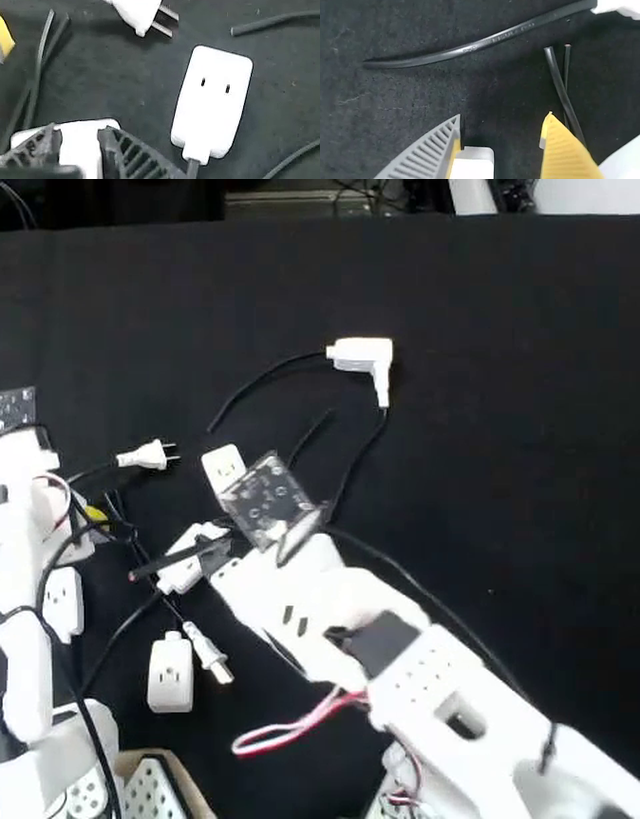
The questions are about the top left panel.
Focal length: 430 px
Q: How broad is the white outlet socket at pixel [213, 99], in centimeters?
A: around 2.9 centimeters
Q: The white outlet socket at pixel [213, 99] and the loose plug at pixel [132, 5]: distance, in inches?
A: around 2.8 inches
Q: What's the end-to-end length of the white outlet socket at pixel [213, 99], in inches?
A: around 2.2 inches
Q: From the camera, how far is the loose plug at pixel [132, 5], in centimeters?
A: around 23.5 centimeters
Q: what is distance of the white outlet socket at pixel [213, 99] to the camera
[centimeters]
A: around 20.1 centimeters
